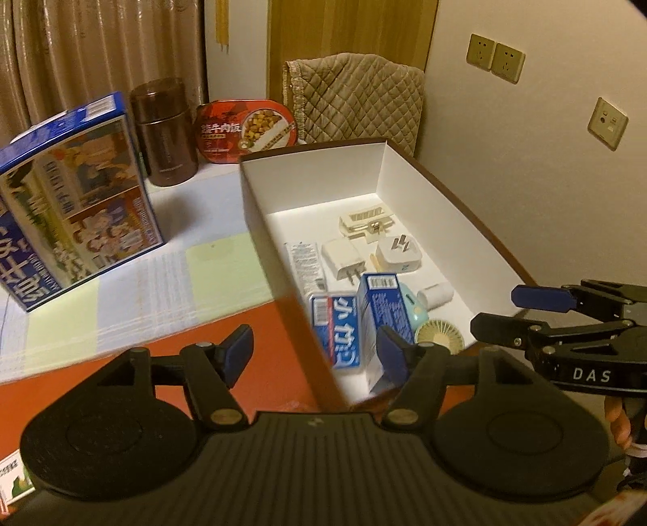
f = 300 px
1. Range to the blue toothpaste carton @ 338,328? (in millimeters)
Maybe 299 millimeters.
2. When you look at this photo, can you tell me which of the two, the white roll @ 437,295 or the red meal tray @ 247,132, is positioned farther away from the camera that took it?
It's the red meal tray.
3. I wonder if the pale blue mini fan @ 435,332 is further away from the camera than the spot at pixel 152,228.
no
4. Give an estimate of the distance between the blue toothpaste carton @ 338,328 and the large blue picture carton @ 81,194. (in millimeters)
Roughly 342 millimeters.
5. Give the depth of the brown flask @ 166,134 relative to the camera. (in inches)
I'd estimate 18.0 inches.
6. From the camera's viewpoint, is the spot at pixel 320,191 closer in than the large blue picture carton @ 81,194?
no
